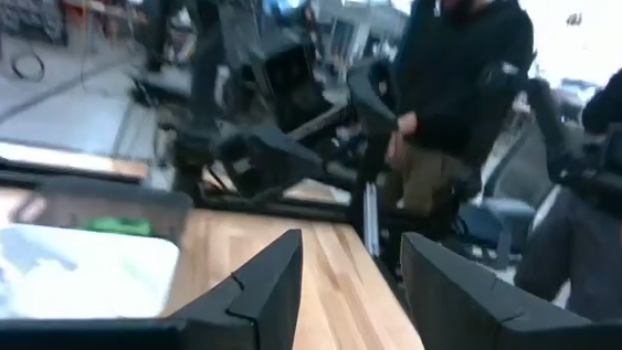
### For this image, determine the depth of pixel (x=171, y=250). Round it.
About 44cm from the camera.

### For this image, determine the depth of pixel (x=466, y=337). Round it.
About 7cm from the camera.

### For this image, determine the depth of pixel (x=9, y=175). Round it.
About 62cm from the camera.

